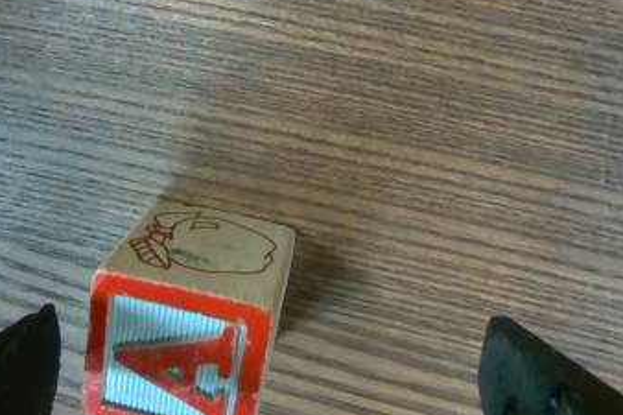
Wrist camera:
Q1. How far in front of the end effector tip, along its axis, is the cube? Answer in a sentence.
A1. The cube lies ahead of the gripper tips, along the gripper axis, by 0.5 cm.

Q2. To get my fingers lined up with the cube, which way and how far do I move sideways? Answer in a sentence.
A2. With respect to the gripper tips, the lateral displacement of the cube is 1.2 cm left.

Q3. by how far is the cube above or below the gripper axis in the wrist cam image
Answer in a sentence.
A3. In the wrist camera image, the vertical offset of the cube from the gripper's pointing line is 0.8 cm up.

